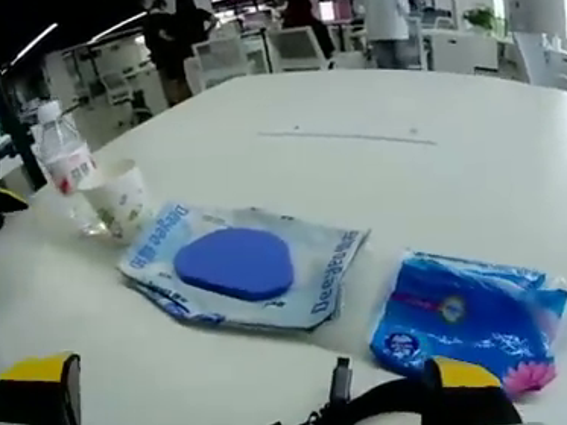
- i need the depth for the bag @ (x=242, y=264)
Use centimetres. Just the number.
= 26.0
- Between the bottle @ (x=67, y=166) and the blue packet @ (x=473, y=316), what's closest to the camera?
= blue packet
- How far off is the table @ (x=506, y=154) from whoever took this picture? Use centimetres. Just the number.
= 37.8
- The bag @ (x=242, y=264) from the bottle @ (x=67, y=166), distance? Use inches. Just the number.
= 9.5
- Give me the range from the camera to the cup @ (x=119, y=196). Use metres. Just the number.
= 0.294
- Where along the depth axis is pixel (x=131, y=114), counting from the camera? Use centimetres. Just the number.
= 424.7
